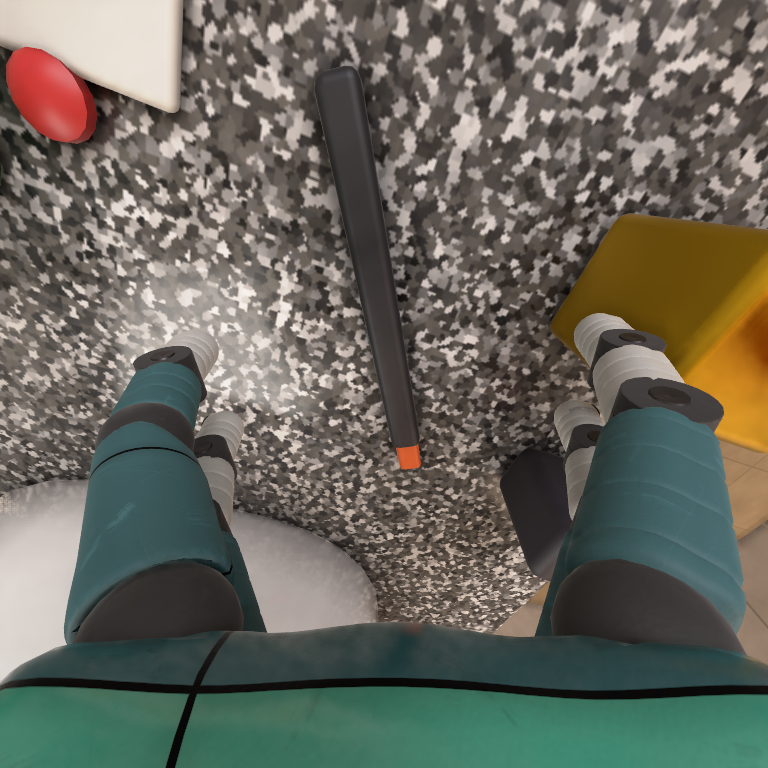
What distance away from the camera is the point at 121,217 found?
0.157 meters

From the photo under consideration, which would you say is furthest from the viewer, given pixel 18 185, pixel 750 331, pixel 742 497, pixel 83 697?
pixel 742 497

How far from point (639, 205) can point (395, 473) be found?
196mm

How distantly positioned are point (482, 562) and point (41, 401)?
0.336m

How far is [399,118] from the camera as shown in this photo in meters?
0.136

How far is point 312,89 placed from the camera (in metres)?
0.132

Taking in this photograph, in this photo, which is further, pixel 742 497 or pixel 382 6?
pixel 742 497

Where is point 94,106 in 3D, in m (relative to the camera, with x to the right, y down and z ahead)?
(-0.114, -0.109, 0.133)

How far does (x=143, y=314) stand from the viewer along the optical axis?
181mm

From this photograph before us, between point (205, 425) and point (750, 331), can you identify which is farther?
point (205, 425)

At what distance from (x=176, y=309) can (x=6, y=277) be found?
8.4cm

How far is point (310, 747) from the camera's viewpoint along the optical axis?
0.024 meters

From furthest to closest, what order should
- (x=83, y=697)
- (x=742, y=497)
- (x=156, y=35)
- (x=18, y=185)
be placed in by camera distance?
1. (x=742, y=497)
2. (x=18, y=185)
3. (x=156, y=35)
4. (x=83, y=697)

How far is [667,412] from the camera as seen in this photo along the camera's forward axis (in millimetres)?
65

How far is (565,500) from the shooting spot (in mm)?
180

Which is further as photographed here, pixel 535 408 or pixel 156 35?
pixel 535 408

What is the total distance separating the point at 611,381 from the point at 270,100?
15.9cm

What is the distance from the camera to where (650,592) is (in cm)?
3.8

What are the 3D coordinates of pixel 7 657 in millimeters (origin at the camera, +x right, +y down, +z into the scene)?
(-174, 127, 157)

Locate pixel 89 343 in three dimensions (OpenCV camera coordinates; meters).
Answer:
(-0.165, -0.023, 0.190)

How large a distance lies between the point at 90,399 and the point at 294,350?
0.136 m

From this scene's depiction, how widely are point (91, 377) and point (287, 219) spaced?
15.5 centimetres

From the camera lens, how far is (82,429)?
0.222 metres
